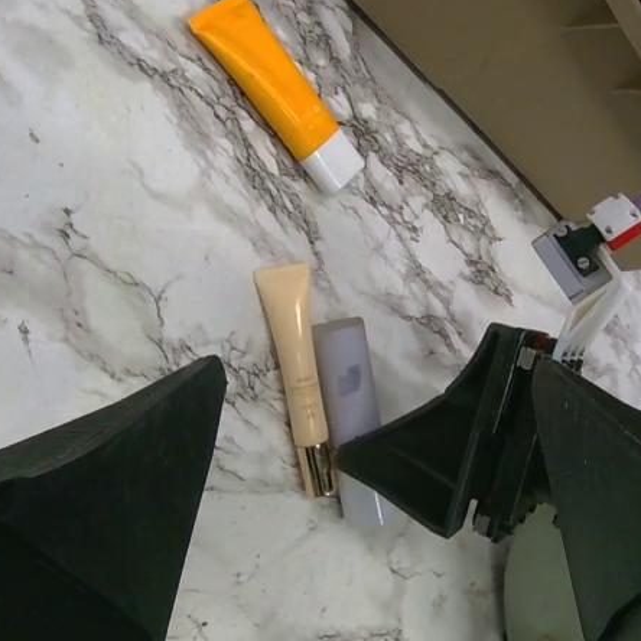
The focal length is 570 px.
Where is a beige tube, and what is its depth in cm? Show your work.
Location: (285, 290)
Edge pixels: (281, 267), (308, 492)
Apparent size = √((308 - 281)² + (492 - 267)²) = 227 px
Actual size ≈ 12.3 cm
Depth = focal length · actual size / apparent size = 570 · 12.3 / 227 = 30.9 cm
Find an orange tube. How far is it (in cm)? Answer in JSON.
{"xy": [233, 31], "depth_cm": 29.9}
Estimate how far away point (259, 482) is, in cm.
29.5
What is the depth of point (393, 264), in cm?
38.4
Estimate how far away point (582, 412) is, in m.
0.110
